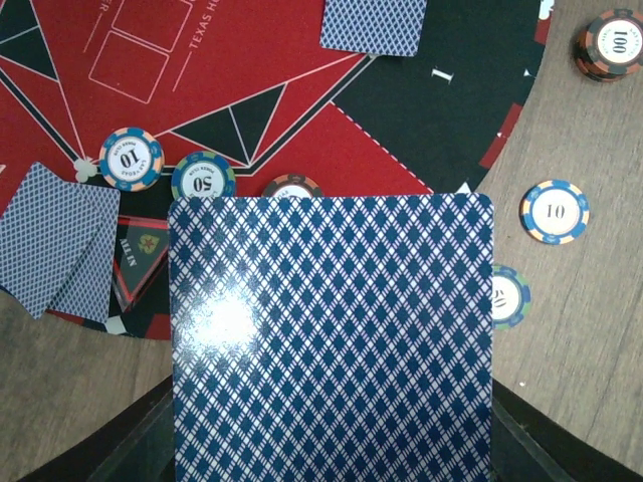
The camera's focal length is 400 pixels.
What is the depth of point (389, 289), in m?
0.072
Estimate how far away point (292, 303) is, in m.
0.074
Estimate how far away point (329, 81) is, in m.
0.250
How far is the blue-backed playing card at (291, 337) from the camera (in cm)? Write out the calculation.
True size: about 5.7 cm
Opposite edges: (173, 338), (491, 337)
Apparent size = sqrt((491 - 173)^2 + (338 - 337)^2) = 318 px
Depth = focal length * true size / apparent size = 400 * 5.7 / 318 = 7.2 cm
